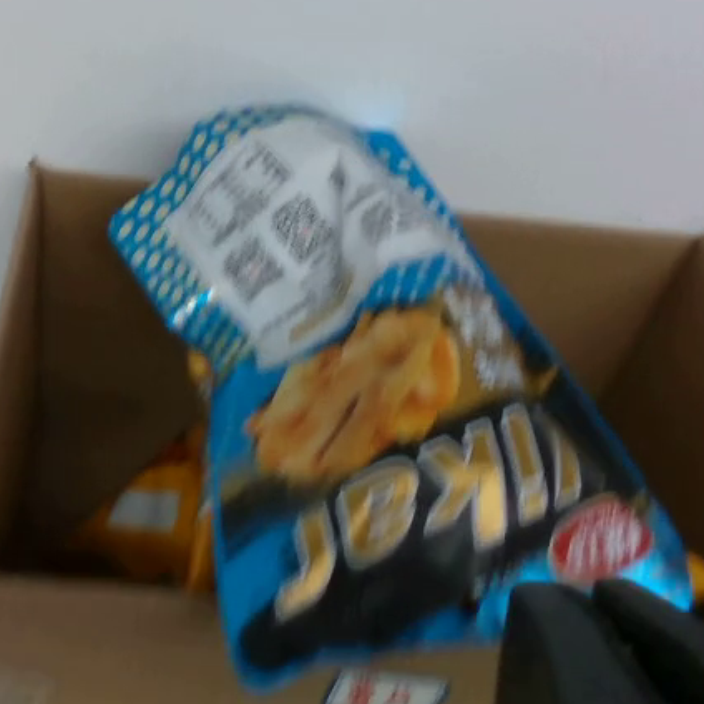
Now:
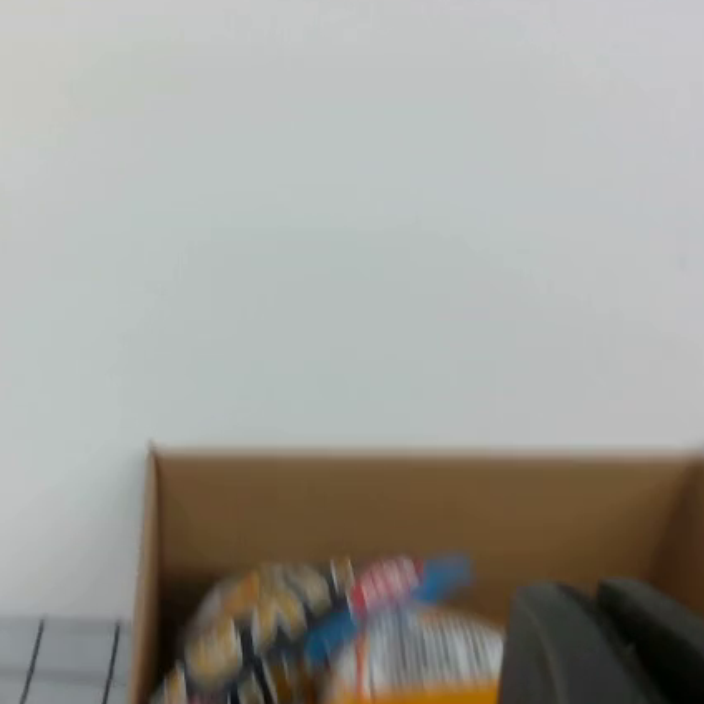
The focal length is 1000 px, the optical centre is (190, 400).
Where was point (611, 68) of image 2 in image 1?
out of view
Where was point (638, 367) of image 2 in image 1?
[653, 122]
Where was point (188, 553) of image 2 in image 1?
[70, 312]
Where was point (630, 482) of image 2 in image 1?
[611, 268]
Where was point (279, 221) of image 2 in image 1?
out of view
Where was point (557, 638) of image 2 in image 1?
on the gripper
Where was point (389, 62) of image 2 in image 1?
out of view
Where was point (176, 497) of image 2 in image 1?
[57, 240]
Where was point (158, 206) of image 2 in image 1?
out of view
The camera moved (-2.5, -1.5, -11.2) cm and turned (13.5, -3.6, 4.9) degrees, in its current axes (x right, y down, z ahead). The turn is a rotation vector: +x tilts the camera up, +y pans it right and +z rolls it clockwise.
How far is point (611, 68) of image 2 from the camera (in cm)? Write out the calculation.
Match in image 1: out of view, so can't triangulate
Estimated depth: about 45.4 cm
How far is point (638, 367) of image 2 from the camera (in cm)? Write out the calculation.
Match in image 1: (653, 122)
Lens distortion: small
Without the rotation = (653, 122) rotated by (-13.5, 3.6, -4.9) degrees = (695, 319)
Shift in x = 695 - 638 = 57 px
Pixels from centre = 695 - 190 = 505 px
Depth = (focal length * move right - pixels from centre * move ahead) / shift = (1000 * (-2.5) - 505 * (-11.2)) / 57 = (-2500 - (-5656)) / 57 = 3156 / 57 = 55.4 cm
